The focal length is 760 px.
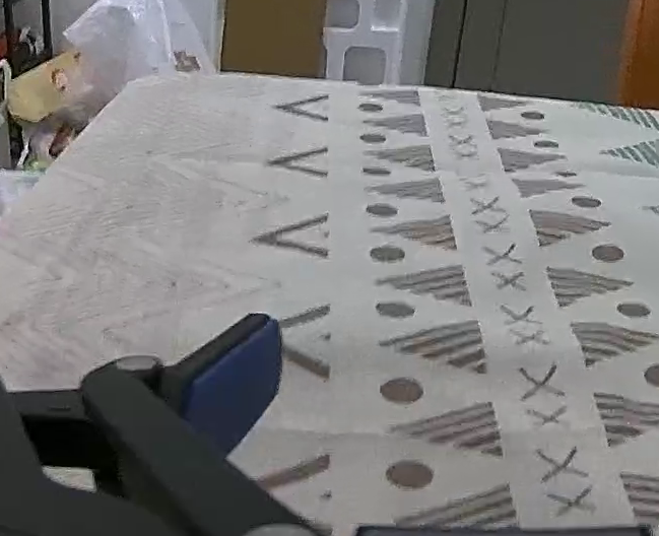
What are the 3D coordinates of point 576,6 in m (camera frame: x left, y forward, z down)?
(-0.584, 1.667, -0.627)

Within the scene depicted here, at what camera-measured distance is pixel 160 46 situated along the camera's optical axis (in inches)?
62.38

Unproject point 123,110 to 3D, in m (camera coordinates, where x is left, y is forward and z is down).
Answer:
(0.156, 0.538, -0.110)

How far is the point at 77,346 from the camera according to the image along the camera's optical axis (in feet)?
1.111

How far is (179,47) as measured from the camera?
163.4 cm

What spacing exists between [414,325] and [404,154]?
0.175 meters

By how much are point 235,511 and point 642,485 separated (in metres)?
0.261

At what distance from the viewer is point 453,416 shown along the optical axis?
1.049 ft

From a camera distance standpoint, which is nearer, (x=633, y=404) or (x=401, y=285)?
(x=633, y=404)

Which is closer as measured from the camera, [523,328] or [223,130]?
[523,328]

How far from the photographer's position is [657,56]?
71.7 centimetres

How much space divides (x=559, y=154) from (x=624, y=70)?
0.289 meters

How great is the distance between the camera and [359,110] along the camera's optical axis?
553mm

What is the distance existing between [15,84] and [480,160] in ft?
4.798

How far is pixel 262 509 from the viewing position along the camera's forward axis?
0.072m

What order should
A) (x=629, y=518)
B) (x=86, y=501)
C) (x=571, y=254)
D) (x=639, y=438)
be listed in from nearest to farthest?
1. (x=86, y=501)
2. (x=629, y=518)
3. (x=639, y=438)
4. (x=571, y=254)

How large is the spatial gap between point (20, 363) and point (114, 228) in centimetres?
11.2

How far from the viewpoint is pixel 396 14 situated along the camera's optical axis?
1.715m

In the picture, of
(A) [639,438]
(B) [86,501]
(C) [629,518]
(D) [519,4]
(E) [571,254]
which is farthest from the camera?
(D) [519,4]

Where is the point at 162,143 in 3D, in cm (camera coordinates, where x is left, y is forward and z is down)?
(11.5, 50.0, -8.0)

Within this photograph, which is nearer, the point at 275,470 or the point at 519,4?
the point at 275,470

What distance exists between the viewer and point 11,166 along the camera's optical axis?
1678 millimetres
